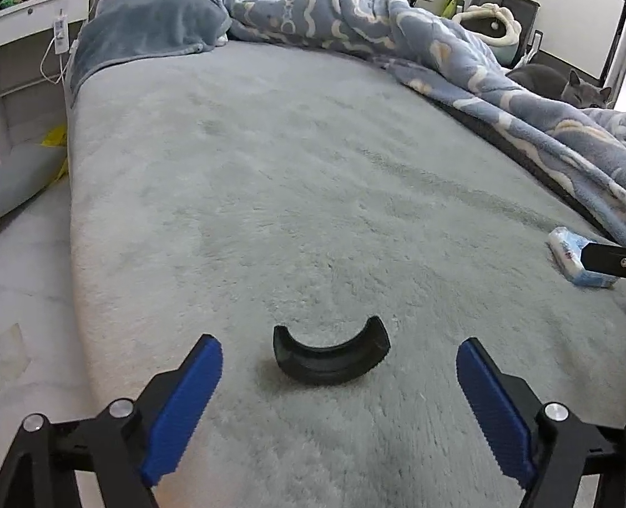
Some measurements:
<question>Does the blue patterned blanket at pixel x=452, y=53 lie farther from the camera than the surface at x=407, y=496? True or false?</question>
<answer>True.</answer>
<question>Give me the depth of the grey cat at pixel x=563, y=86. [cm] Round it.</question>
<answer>53 cm.</answer>
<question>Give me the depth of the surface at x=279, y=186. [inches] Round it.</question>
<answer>10 in.</answer>
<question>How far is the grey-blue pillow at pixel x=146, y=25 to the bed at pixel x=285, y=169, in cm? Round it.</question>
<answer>69 cm.</answer>
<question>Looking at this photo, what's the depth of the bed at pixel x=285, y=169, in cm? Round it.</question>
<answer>29 cm.</answer>
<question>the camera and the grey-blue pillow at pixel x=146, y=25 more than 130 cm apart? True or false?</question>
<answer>False.</answer>
